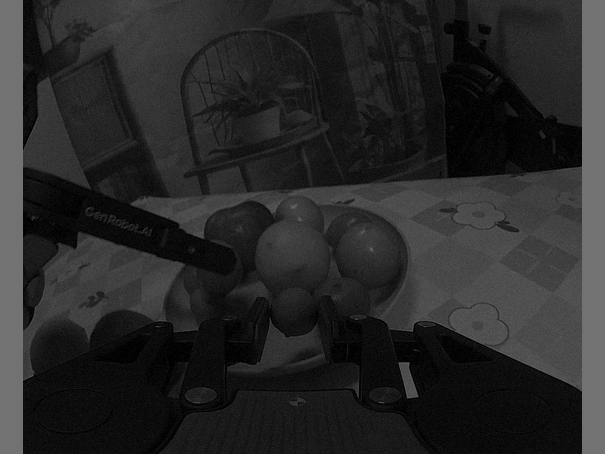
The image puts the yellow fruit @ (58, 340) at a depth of 179 millimeters.
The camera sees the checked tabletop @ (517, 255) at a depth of 211 millimeters.
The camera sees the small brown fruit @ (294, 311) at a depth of 128 millimeters.
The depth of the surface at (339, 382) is 166 millimeters.
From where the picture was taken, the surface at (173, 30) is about 671 millimeters away.
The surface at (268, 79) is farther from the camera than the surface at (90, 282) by 478 millimeters.
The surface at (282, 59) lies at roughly 816 millimeters from the camera.
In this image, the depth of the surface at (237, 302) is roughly 247 millimeters.
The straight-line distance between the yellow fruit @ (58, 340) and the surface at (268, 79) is 832 millimeters.
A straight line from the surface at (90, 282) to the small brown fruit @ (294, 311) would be 360 millimeters long.
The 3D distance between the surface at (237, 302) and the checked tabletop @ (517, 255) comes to 234 millimeters.
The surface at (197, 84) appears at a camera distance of 760 millimeters.
